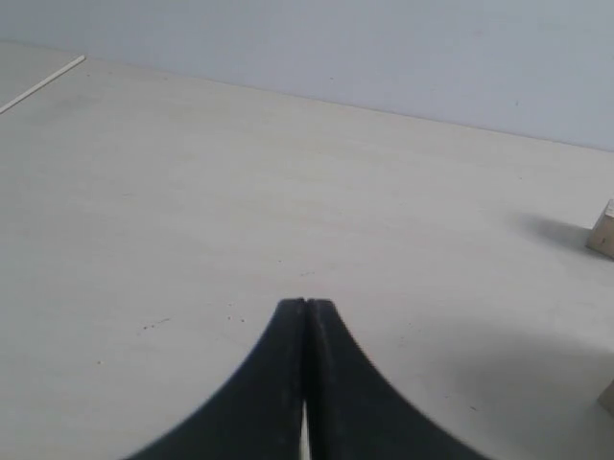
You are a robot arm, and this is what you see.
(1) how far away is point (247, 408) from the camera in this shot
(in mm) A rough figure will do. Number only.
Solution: 71
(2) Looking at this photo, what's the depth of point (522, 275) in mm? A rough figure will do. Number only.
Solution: 412
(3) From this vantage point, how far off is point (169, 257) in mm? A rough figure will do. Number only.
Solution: 368
